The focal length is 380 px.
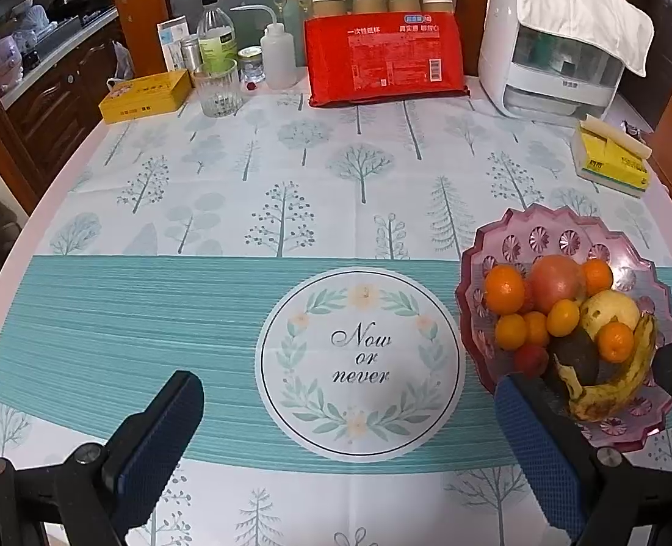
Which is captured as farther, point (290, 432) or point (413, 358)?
point (413, 358)

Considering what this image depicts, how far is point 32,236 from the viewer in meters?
0.469

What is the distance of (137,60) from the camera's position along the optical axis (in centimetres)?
71.0

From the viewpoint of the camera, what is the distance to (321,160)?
527 millimetres

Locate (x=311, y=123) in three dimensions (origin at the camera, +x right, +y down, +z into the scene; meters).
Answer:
(-0.041, -0.245, 0.583)

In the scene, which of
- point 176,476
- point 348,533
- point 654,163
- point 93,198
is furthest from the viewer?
point 654,163

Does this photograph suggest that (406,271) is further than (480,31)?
No

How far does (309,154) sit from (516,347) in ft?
1.274

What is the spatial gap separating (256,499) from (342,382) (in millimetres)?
138

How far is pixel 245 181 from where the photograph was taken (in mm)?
506

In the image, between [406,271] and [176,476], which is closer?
[176,476]

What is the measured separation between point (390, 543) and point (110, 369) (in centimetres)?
33.1

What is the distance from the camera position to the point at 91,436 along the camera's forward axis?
30.5 centimetres

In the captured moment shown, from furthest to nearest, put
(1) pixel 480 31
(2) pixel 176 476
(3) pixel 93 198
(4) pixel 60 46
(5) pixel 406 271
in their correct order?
1. (4) pixel 60 46
2. (1) pixel 480 31
3. (3) pixel 93 198
4. (5) pixel 406 271
5. (2) pixel 176 476

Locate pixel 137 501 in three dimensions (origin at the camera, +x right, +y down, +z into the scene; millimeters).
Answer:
(-47, 53, 67)

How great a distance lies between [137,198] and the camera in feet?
1.633

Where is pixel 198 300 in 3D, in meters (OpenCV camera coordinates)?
(-0.152, 0.030, 0.398)

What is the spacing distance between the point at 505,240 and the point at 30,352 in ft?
1.929

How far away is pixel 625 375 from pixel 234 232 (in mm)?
462

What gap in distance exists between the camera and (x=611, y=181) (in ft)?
1.593

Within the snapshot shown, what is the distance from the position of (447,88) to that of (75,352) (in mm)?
710

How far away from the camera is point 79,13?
1.224 metres

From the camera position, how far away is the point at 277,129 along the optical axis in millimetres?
578
